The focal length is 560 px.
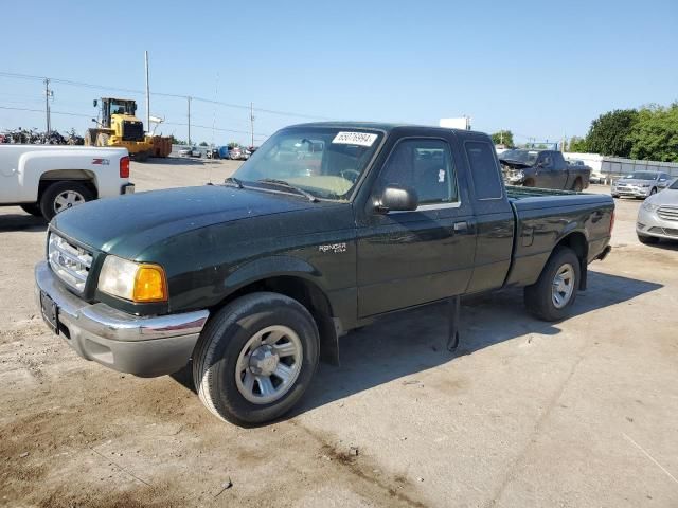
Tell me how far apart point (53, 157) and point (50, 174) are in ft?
1.09

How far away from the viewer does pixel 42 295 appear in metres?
3.58

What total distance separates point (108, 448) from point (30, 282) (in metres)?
3.90

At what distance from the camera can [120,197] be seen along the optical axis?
4.05 metres

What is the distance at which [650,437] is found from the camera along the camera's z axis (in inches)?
143

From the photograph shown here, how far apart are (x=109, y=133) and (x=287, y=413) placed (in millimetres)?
31030

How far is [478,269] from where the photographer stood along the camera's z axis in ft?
15.6

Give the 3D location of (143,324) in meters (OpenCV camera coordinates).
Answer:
(-1.03, 0.37, 2.96)

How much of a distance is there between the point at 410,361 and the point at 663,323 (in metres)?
3.35

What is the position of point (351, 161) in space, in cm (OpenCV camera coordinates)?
(9, -67, 407)

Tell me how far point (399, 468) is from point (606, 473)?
118 cm

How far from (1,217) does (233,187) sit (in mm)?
8589

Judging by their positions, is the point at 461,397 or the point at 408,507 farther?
the point at 461,397

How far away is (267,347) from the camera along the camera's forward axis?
136 inches

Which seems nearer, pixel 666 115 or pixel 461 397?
pixel 461 397

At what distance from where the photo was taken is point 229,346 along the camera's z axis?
321 centimetres

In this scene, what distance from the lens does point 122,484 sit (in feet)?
9.36

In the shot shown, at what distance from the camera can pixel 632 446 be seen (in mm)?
3512

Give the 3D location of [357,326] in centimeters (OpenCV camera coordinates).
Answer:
(13, 52, 404)

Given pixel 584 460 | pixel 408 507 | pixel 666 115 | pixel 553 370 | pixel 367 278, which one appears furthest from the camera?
pixel 666 115

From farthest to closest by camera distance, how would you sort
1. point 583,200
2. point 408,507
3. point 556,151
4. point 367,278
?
point 556,151
point 583,200
point 367,278
point 408,507

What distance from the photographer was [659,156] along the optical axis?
69.2 metres
